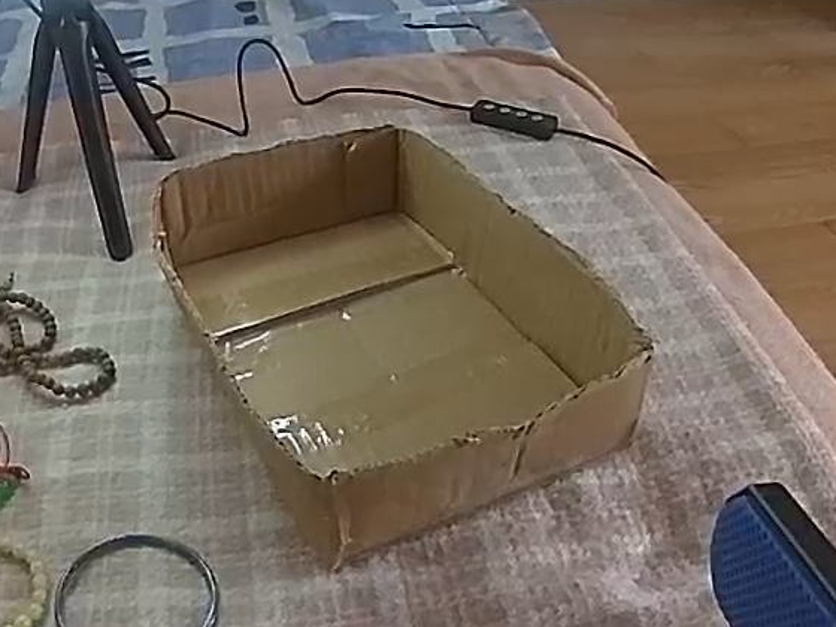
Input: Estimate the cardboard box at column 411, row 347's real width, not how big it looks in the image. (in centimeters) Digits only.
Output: 18.0
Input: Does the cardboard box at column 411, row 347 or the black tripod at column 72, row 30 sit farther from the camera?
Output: black tripod
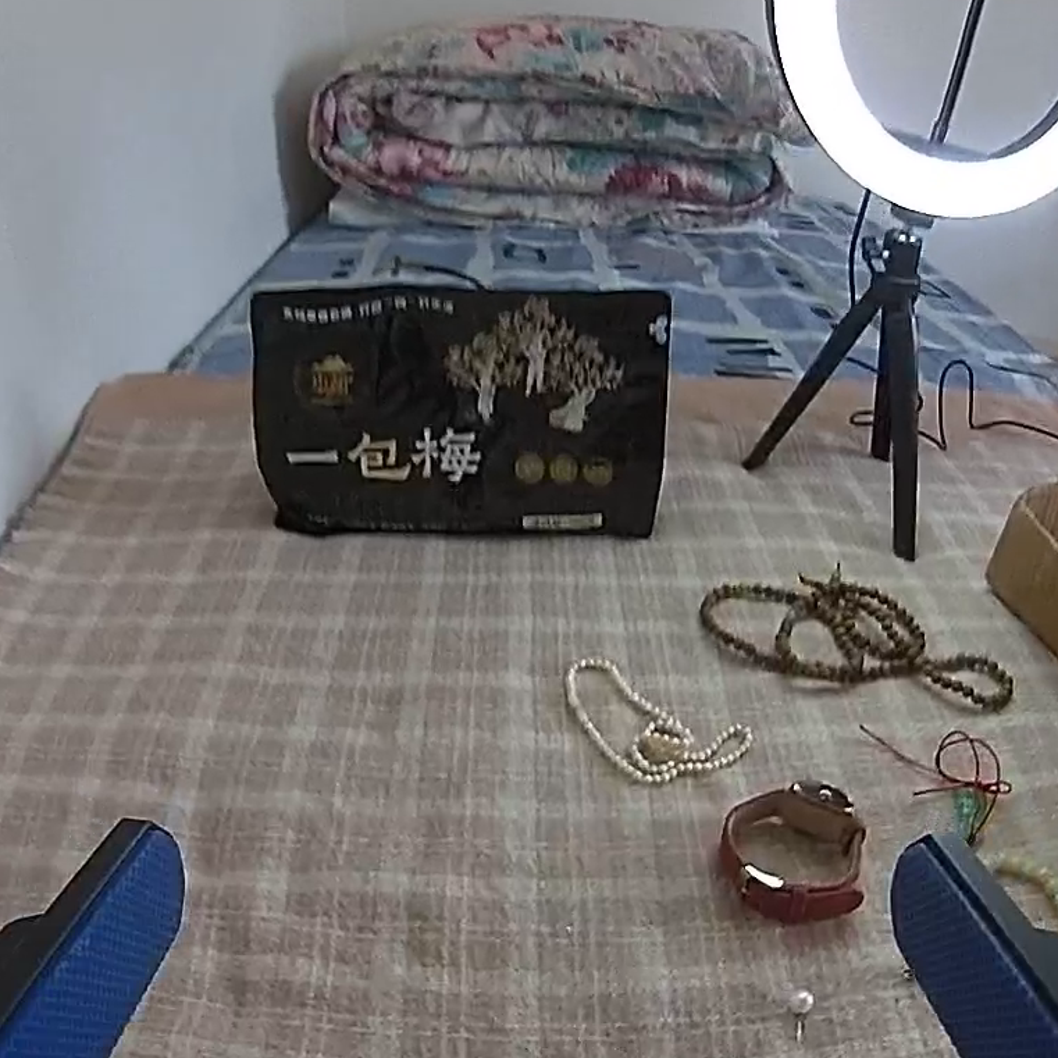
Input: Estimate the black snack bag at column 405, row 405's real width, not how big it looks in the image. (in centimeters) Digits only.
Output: 14.1
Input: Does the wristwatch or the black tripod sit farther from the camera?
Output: black tripod
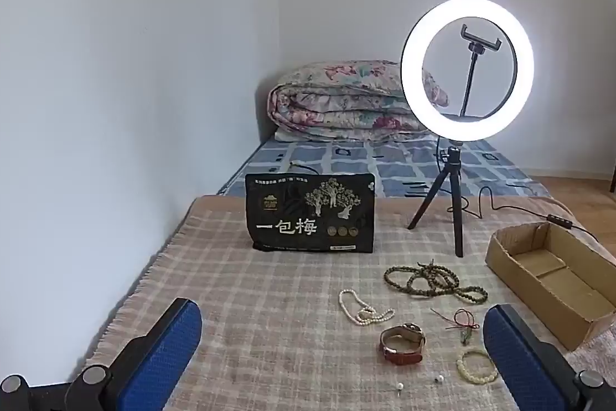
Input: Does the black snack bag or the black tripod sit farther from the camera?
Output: black snack bag
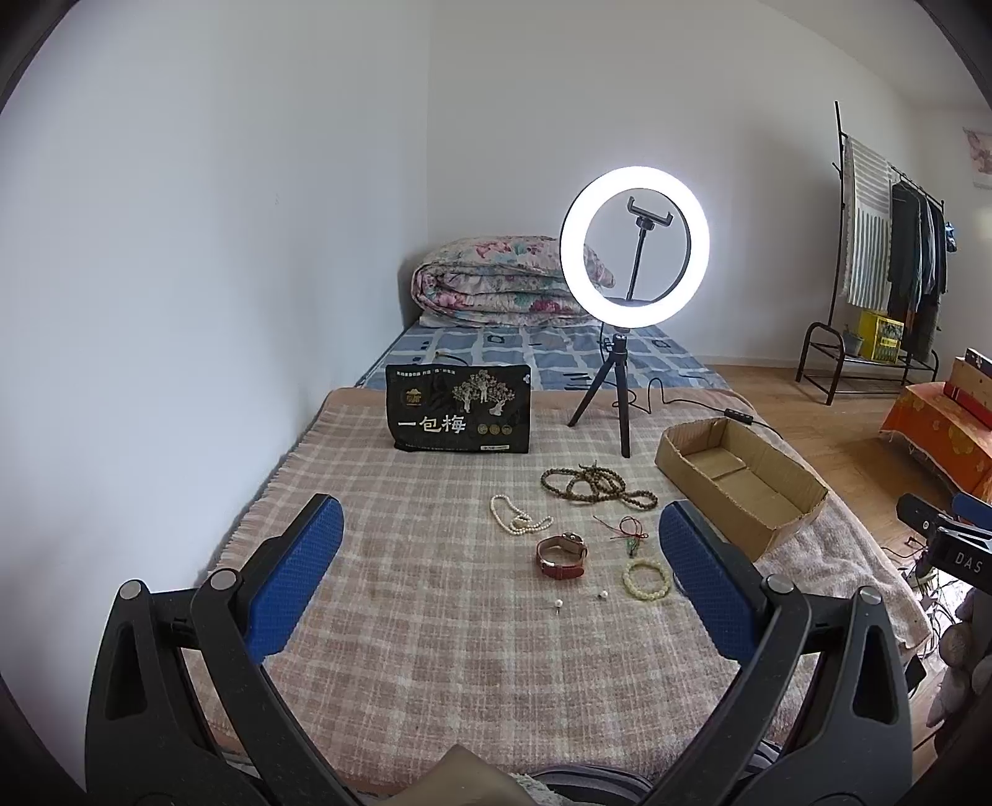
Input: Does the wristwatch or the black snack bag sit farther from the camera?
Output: black snack bag
